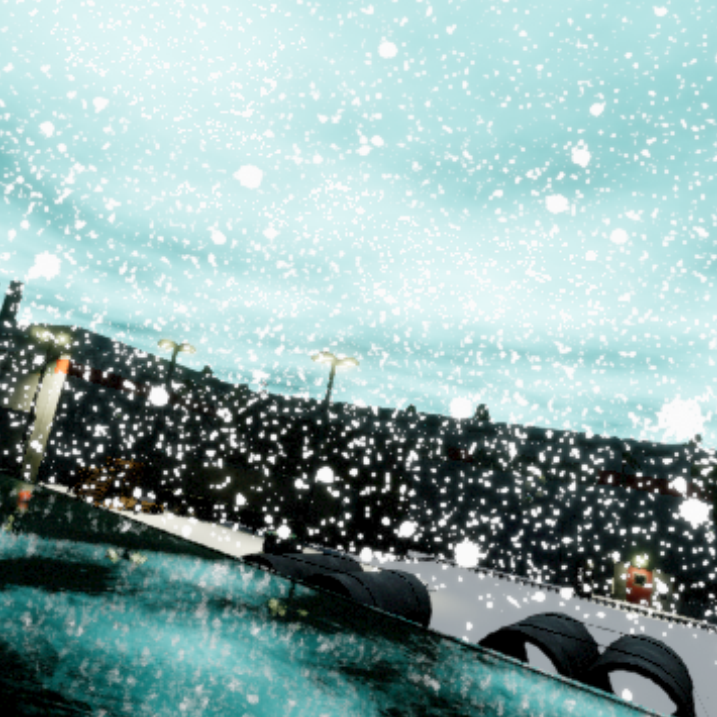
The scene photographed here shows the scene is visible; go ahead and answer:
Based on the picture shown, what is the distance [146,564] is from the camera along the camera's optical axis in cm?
256

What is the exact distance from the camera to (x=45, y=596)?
175cm

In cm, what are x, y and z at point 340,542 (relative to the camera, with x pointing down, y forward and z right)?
(1192, 4350, -144)

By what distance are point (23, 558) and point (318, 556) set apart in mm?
6597

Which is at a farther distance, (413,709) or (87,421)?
(87,421)

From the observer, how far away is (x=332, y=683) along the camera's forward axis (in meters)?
1.59

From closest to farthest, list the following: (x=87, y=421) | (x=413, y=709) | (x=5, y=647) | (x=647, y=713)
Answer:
(x=5, y=647), (x=413, y=709), (x=647, y=713), (x=87, y=421)

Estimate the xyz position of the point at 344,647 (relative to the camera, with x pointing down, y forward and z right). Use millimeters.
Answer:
(840, 1968, -54)

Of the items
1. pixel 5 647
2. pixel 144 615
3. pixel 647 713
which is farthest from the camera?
pixel 647 713

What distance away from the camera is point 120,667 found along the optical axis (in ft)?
4.44

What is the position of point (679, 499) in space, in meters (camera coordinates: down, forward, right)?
(9.33, 47.08, 21.32)

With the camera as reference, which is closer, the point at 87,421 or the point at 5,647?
the point at 5,647

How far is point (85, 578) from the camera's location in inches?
81.9

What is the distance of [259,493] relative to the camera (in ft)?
140

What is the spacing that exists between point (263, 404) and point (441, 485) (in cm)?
1891

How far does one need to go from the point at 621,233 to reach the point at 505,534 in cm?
4746

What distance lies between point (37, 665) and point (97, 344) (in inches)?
1896

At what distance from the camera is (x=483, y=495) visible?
5226 cm

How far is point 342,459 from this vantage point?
48.3 meters

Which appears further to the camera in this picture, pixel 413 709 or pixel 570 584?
pixel 570 584

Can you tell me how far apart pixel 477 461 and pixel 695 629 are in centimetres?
1725

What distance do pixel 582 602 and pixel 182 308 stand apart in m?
38.9

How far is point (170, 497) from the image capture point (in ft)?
137
